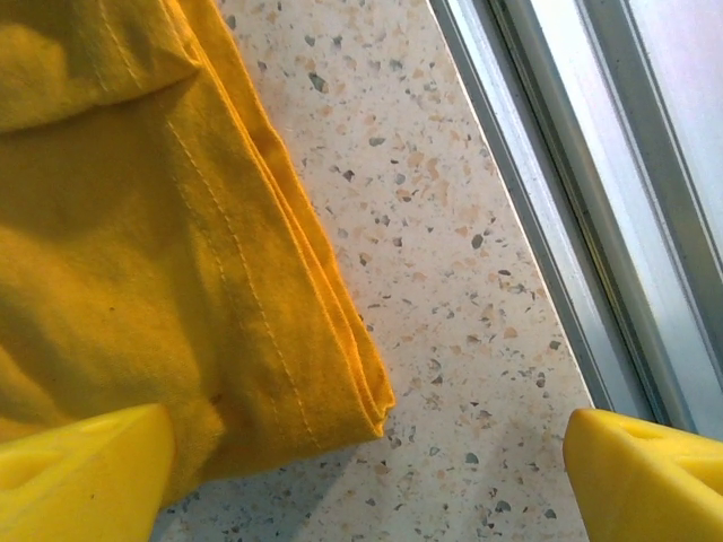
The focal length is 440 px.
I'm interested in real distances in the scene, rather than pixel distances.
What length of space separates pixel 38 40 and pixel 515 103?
11.0 cm

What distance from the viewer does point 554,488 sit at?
0.115 m

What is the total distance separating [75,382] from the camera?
0.117 m

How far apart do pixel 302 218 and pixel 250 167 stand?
0.016m

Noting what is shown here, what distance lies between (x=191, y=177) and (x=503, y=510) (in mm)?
117

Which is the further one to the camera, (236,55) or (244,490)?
(244,490)

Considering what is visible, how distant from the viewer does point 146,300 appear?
112mm

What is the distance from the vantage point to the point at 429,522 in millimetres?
120

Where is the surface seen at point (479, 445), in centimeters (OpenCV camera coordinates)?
(3.1, 4.6, 11.5)

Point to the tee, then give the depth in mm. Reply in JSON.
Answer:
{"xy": [136, 226], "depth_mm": 109}

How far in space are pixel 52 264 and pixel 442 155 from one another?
10.2 centimetres

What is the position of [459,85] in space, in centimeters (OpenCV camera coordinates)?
(2.2, -4.2, 10.0)

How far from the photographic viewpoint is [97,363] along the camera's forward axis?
11.5 cm

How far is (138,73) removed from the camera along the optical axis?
93 mm

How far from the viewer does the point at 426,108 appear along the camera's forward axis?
0.333ft

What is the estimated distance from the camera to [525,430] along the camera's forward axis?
0.371ft

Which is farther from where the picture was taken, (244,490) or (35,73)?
(244,490)
